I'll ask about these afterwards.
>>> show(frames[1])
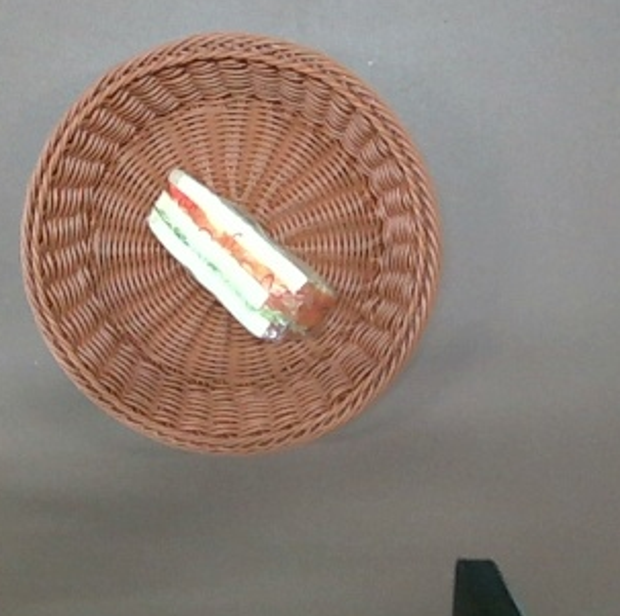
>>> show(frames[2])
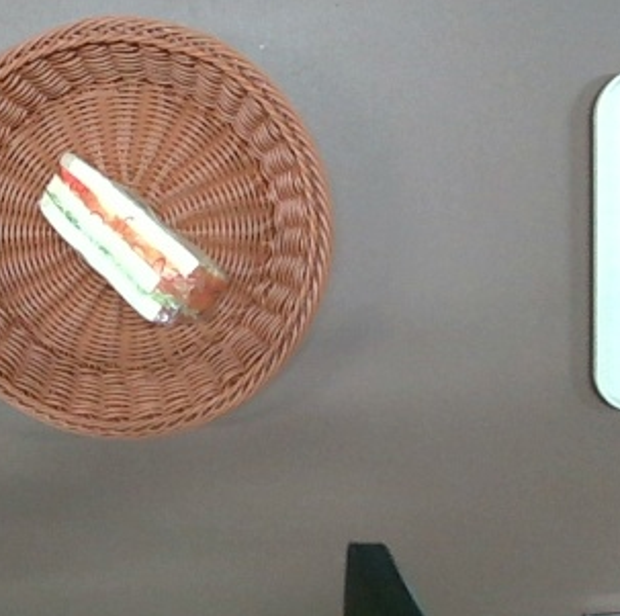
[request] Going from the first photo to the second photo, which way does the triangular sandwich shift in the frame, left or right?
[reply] Left.
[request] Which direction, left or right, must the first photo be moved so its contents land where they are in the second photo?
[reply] Left.
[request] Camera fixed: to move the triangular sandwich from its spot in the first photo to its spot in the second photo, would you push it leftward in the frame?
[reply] Yes.
